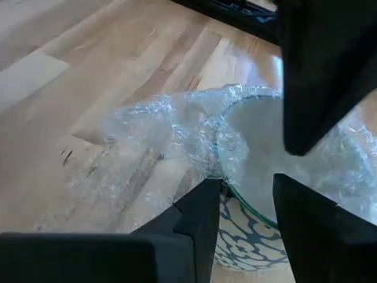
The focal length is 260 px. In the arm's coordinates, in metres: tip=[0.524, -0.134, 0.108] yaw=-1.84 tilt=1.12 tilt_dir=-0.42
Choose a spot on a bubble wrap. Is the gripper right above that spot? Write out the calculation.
Bubble wrap: pixel (140, 149)
Where the gripper would land: (245, 191)
Offset right in the image ≈ -0.060 m
Offset up in the image ≈ 0.088 m
Image right, in the arm's axes = (cos(yaw), sin(yaw)) = (cos(-1.84), sin(-1.84)) = (-0.266, -0.964)
Image up, in the arm's axes = (-sin(yaw), cos(yaw)) = (0.964, -0.266)
Move = offset right × image right + offset up × image up = -0.060 × (-0.266, -0.964) + 0.088 × (0.964, -0.266) = (0.101, 0.034) m
New position = tip + move = (0.524, -0.134) + (0.101, 0.034) = (0.625, -0.100) m
Distance to move = √(0.101² + 0.034²) = 0.107 m
Lined up (within 0.02 m)? 0.107 ≥ 0.02, so no
